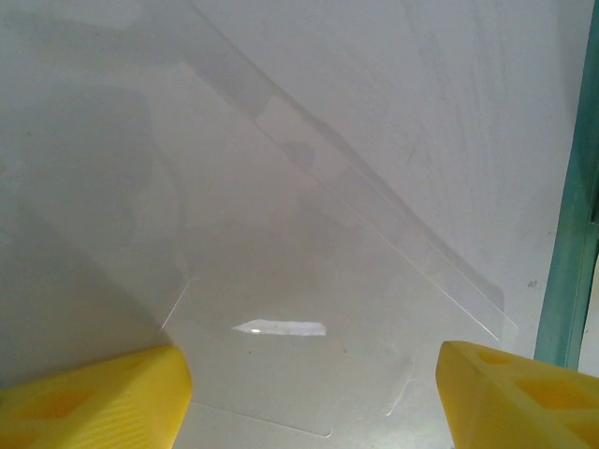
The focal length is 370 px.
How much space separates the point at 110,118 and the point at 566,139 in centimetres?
18.0

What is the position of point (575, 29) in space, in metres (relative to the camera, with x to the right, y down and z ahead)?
(0.113, -0.080, 0.150)

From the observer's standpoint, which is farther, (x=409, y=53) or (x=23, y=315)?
(x=409, y=53)

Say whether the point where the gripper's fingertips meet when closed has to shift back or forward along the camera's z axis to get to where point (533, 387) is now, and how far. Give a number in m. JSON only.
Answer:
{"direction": "back", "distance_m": 0.024}

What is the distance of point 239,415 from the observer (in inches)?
3.91

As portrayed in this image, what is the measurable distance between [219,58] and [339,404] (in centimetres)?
10.6

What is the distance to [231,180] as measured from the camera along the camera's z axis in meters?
0.087

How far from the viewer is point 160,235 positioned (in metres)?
0.081

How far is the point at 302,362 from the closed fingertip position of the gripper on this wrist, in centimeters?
1.5

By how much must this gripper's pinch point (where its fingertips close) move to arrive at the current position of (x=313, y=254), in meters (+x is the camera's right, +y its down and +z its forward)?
(0.002, -0.026, 0.009)

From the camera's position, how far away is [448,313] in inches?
5.46

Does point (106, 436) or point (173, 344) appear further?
point (173, 344)

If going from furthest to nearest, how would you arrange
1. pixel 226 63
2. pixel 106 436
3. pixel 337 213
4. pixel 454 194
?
1. pixel 454 194
2. pixel 337 213
3. pixel 226 63
4. pixel 106 436

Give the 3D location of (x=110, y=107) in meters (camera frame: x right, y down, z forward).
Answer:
(-0.037, -0.023, 0.072)

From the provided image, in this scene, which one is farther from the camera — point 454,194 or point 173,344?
point 454,194

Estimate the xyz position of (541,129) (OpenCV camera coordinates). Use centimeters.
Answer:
(9.9, -3.9, 15.0)

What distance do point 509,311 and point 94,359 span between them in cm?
16.0

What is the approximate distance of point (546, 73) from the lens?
0.477 ft

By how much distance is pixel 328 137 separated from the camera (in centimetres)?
9.9

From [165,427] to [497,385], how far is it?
7.0 cm

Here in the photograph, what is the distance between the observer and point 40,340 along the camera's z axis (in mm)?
73

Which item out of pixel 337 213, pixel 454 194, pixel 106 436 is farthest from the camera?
pixel 454 194

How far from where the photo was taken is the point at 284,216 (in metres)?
0.096

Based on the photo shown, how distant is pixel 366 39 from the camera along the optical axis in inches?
3.93

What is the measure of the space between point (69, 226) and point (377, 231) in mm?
81

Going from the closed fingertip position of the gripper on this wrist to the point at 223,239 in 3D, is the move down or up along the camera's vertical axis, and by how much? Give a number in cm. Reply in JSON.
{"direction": "up", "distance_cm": 3.1}

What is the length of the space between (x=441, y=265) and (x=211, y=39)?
103 mm
